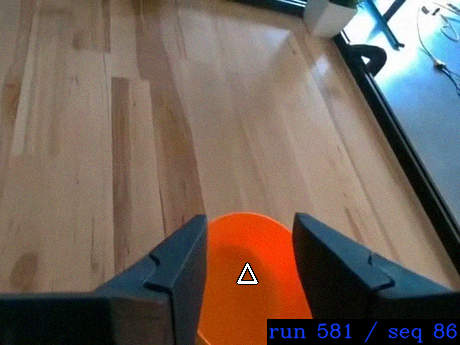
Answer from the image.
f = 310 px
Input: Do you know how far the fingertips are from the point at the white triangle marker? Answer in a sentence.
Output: The straight-line distance between the gripper tips and the point at the white triangle marker is 7.7 in.
